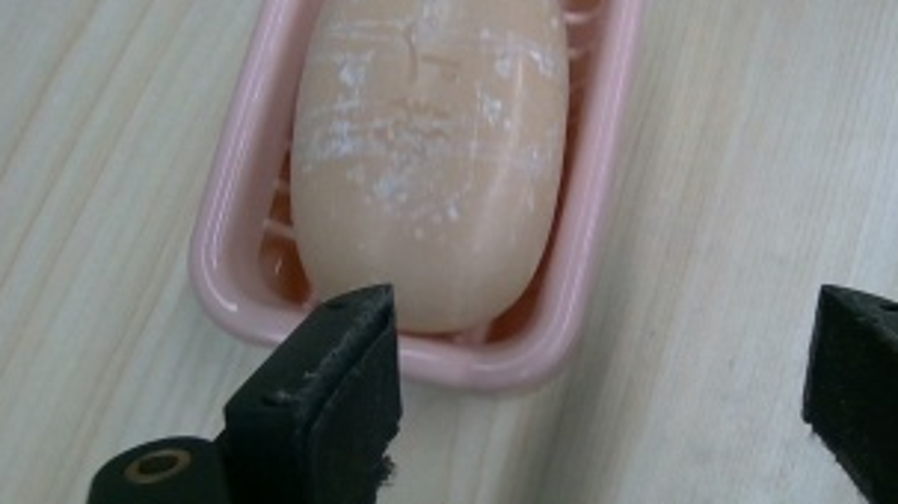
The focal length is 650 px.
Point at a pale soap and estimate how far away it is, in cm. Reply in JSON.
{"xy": [428, 146], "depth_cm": 12.6}
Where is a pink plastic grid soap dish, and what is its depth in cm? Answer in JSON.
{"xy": [250, 280], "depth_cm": 14.1}
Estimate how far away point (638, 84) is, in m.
0.176
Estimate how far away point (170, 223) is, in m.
0.170
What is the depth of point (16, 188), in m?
0.171
